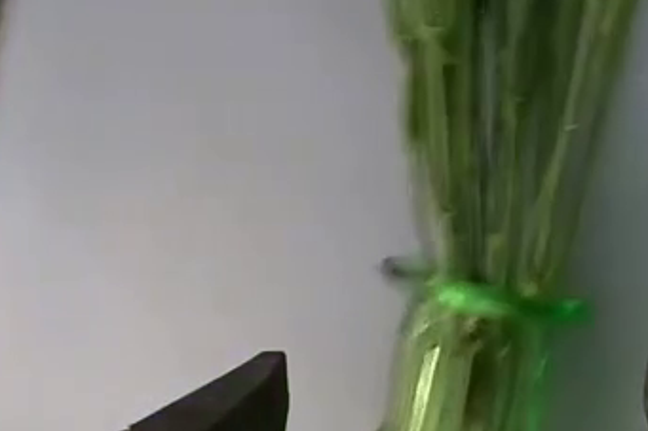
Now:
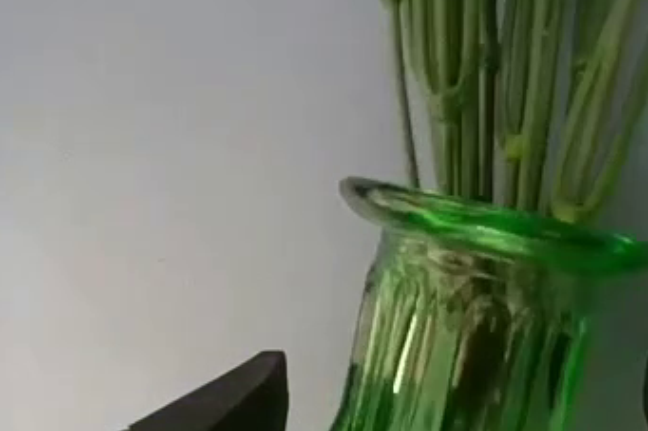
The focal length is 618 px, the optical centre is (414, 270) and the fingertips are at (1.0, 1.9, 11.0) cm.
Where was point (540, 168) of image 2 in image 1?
[516, 248]
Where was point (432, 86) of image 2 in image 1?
[441, 205]
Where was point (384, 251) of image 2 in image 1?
[411, 312]
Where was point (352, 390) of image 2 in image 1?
[393, 398]
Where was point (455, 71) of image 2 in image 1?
[456, 195]
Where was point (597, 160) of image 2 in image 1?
[553, 243]
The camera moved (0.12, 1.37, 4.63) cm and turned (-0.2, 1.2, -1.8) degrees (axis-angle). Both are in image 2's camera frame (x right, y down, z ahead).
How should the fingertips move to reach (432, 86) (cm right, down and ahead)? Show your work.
Same point in image 1: (441, 205)
Lens distortion: small
Without the rotation = (441, 205) rotated by (0.2, -1.2, 1.8) degrees = (430, 204)
Disparity in y = 204 − 86 = 118 px
Pixels from centre = 204 − 270 = -66 px
Depth = (focal length × move down − pixels from centre × move ahead) ÷ disparity = (618 × 1.37 − (-66) × 4.63) ÷ 118 = (846.66 − (-305.58)) ÷ 118 = 1152.24 ÷ 118 = 9.8 cm
Right of the camera = (x − centre x) × depth ÷ focal length = (432 − 414) × 9.8 ÷ 618 = 0.3 cm
Down from the camera = (y − centre y) × depth ÷ focal length = (86 − 270) × 9.8 ÷ 618 = -2.9 cm
Offset = (right, down, depth) − fingertips = (0.3, -2.9, 9.8) − (1.0, 1.9, 11.0) = (-0.7, -4.8, -1.2) cm
If I closed now, would that point be between the fingertips? no
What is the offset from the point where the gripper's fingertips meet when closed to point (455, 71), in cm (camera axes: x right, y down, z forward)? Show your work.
Same point in image 1: (456, 195)
Lens distortion: small
Without the rotation = (456, 195) rotated by (0.2, -1.2, 1.8) degrees = (445, 194)
Disparity in y = 194 − 71 = 123 px
Pixels from centre = 194 − 270 = -76 px
Depth = (focal length × move down − pixels from centre × move ahead) ÷ disparity = (618 × 1.37 − (-76) × 4.63) ÷ 123 = (846.66 − (-351.88)) ÷ 123 = 1198.54 ÷ 123 = 9.7 cm
Right of the camera = (x − centre x) × depth ÷ focal length = (455 − 414) × 9.7 ÷ 618 = 0.6 cm
Down from the camera = (y − centre y) × depth ÷ focal length = (71 − 270) × 9.7 ÷ 618 = -3.1 cm
Offset = (right, down, depth) − fingertips = (0.6, -3.1, 9.7) − (1.0, 1.9, 11.0) = (-0.4, -5.0, -1.3) cm
If I closed now, would that point be between the fingertips? no
